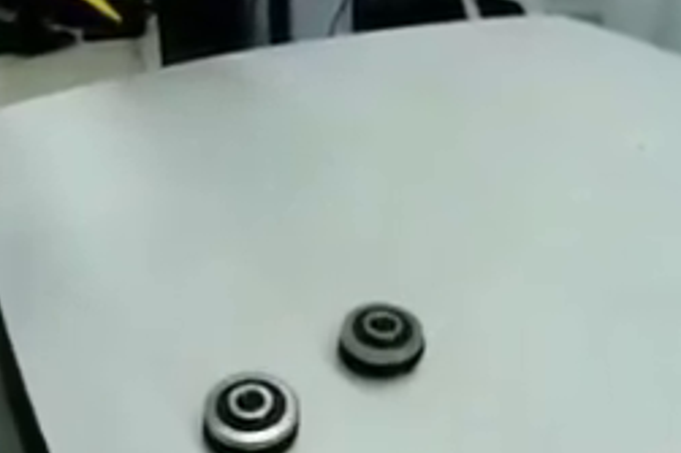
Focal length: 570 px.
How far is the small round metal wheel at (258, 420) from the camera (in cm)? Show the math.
True size ≈ 3.9 cm
Opposite edges: (204, 420), (297, 420)
Size in the image = 297 - 204 = 93 px
Depth = focal length × true size / size in the image = 570 × 3.9 / 93 = 23.9 cm
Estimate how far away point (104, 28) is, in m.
0.29
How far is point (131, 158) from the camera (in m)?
0.48
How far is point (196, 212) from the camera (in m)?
0.41
